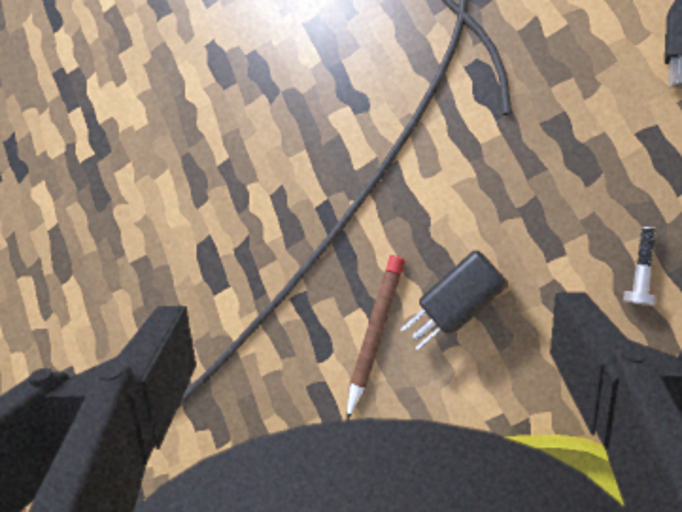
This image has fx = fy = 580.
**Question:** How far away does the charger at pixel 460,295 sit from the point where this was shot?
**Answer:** 303mm

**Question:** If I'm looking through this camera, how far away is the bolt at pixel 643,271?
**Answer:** 294mm

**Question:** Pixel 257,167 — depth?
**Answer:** 390mm

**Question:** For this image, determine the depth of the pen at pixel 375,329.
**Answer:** 343mm

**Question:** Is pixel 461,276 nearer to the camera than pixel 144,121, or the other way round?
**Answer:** pixel 461,276

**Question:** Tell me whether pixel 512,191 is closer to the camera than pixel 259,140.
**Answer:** yes

